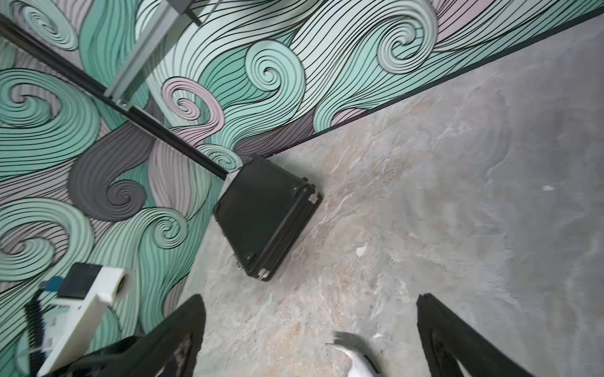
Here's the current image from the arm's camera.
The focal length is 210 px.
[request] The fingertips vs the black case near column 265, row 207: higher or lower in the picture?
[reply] Lower.
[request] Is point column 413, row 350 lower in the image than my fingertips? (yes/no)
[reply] Yes.
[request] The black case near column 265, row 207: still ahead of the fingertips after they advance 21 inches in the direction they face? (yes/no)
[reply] No.
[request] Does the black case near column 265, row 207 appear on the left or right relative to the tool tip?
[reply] Left.
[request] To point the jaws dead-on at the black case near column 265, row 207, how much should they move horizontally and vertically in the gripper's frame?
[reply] 3.9 inches to the left, 6.5 inches down.
